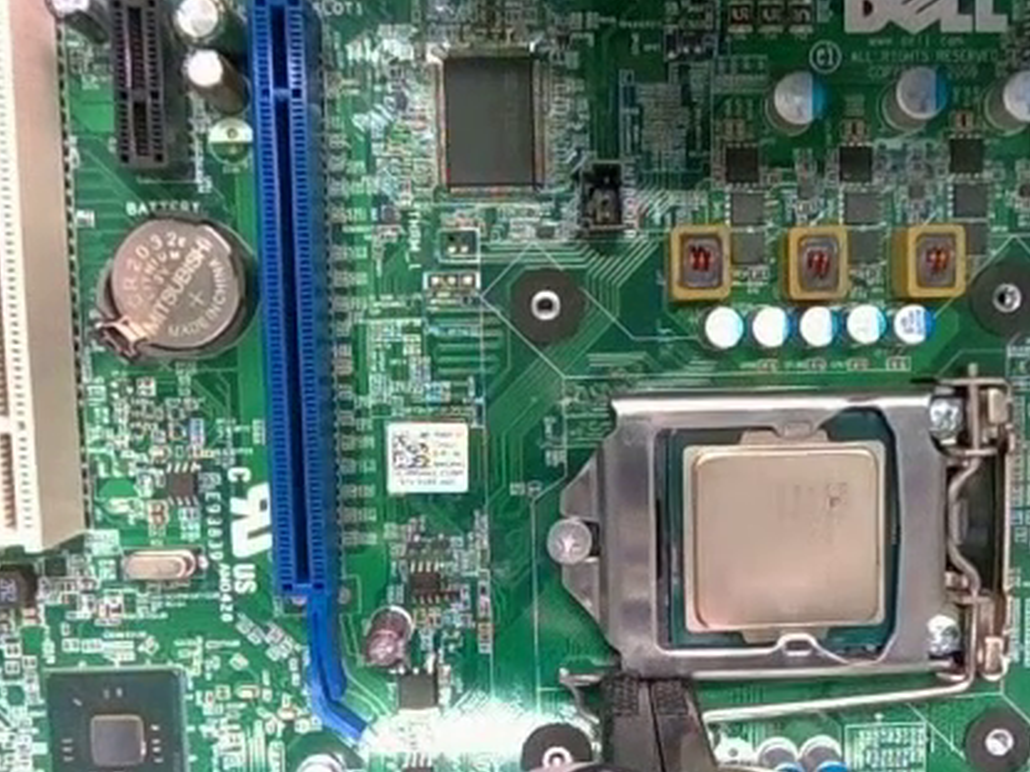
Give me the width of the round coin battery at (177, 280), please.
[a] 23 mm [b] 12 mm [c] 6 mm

a

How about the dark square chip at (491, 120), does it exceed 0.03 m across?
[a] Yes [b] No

b

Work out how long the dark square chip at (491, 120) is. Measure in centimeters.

2.0 cm

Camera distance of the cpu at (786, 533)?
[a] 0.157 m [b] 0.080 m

a

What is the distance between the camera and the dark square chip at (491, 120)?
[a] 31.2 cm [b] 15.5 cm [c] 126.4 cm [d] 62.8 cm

b

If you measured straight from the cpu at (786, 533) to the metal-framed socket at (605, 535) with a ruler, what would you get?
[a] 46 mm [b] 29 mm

b

